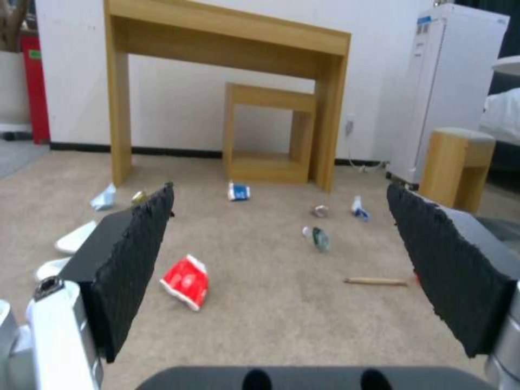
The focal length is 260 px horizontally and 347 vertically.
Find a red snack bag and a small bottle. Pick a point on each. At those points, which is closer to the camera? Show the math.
Red snack bag: pixel (184, 280), depth ≈ 81.0 cm
Small bottle: pixel (320, 239), depth ≈ 109.0 cm
Comparison: 81.0 < 109.0
Answer: red snack bag
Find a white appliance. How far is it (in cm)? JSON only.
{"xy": [457, 41], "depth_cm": 180.1}
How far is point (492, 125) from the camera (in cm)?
245.6
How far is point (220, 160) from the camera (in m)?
2.10
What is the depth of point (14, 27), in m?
1.90
